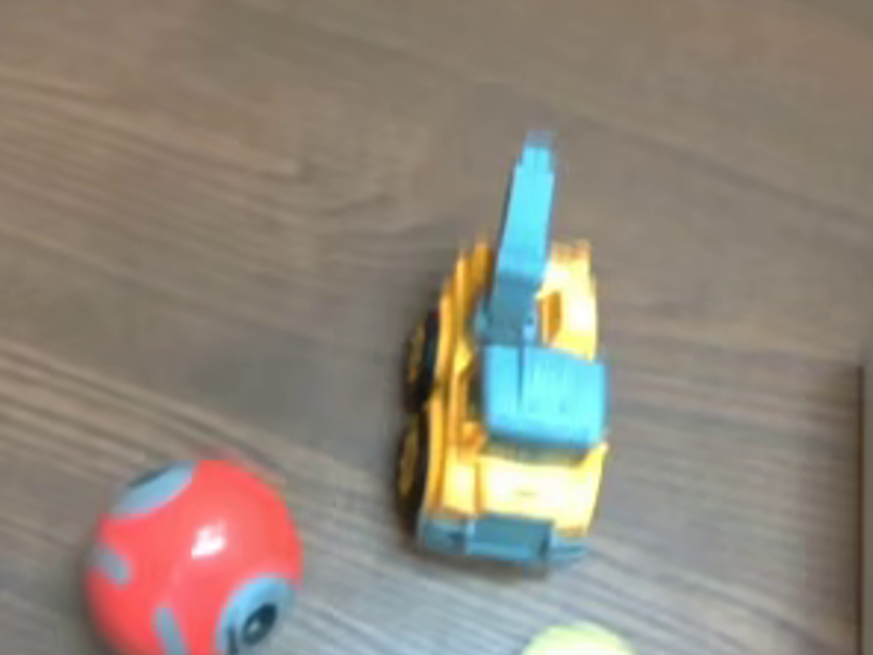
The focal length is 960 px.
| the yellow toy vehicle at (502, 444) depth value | 288 mm |
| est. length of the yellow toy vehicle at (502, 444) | 135 mm |
